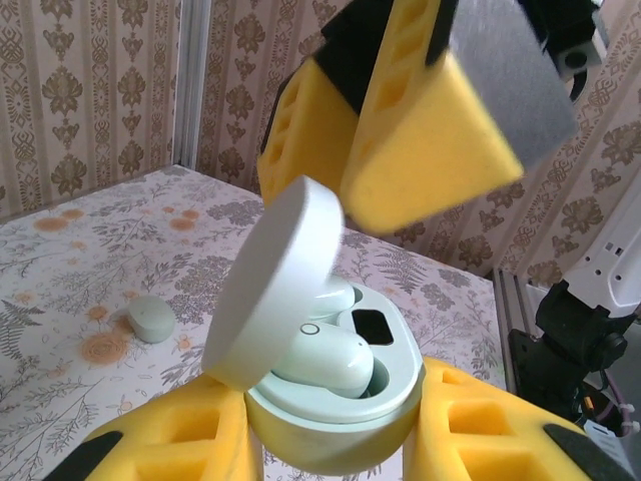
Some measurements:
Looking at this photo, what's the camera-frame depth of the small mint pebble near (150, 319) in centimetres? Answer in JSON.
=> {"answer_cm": 41.5}
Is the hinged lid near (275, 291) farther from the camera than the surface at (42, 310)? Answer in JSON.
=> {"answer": false}
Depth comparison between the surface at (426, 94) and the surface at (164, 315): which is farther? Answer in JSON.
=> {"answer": "surface at (164, 315)"}
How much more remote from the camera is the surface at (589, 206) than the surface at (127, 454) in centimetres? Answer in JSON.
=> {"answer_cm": 63.9}
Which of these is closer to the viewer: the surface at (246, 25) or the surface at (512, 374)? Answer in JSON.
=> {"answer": "surface at (512, 374)"}
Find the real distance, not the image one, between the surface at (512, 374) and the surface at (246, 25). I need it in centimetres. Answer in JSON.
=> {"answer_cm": 76.7}
